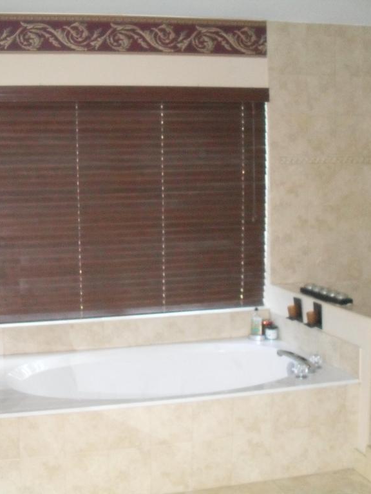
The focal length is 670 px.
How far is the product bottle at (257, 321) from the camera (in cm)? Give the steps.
Endpoints: (256, 307), (256, 338)
Physical size ≈ 19.9 cm
Size in pixels = 338 − 307 = 31 px
Distance = focal length × physical size ÷ size in pixels = 670 × 19.9 ÷ 31 = 430.1 cm
